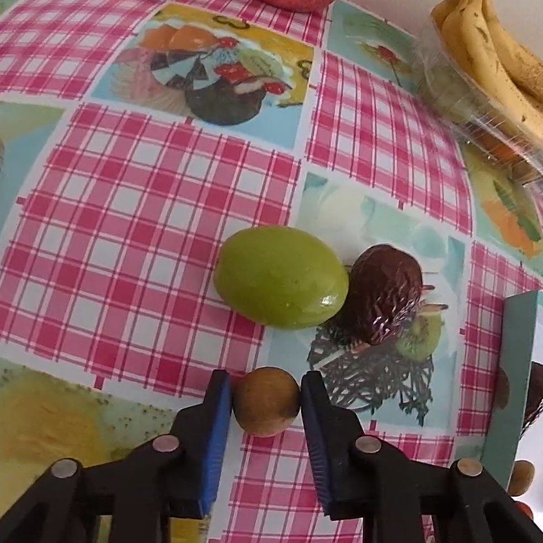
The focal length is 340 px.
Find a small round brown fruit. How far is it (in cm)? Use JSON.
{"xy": [267, 393], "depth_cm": 11.6}
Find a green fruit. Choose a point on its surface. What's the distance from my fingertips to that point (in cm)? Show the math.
Where the fingertips would meet: at (261, 378), depth ~ 13.1 cm
Green fruit: at (276, 276), depth ~ 11.5 cm
Forward = object depth - fingertip depth = 11.5 - 13.1 = -1.6 cm
Right of the fingertips ~ 0.5 cm
Down from the fingertips ~ -3.9 cm
Total distance = sqrt(forward**2 + right**2 + down**2) = sqrt((-1.6)**2 + 0.5**2 + (-3.9)**2) = 4.2 cm
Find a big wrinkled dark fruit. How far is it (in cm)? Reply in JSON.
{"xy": [383, 296], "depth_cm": 13.5}
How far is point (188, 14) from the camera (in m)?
0.173
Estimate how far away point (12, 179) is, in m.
0.123
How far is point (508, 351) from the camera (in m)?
0.171
